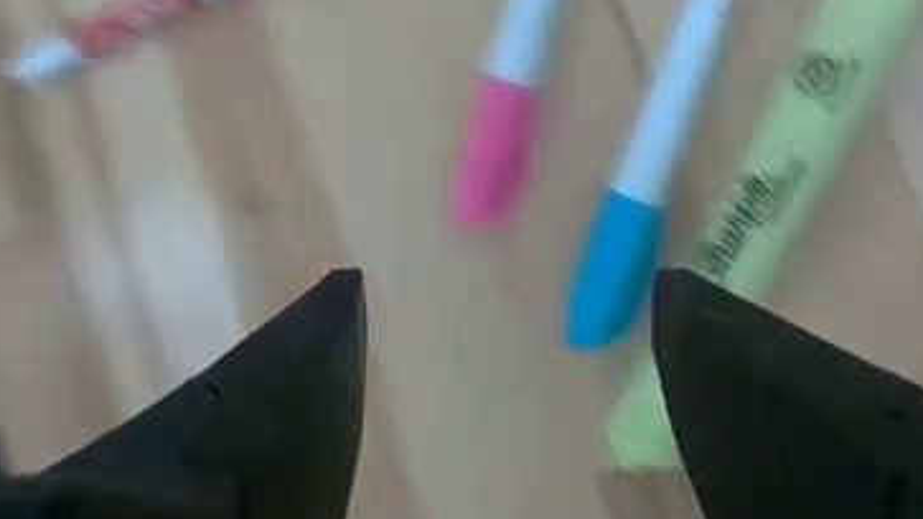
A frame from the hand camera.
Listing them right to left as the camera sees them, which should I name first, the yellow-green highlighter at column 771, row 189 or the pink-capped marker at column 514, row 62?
the yellow-green highlighter
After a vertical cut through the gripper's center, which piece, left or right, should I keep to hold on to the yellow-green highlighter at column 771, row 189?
right
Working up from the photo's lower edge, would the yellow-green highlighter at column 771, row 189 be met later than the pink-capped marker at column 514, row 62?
no
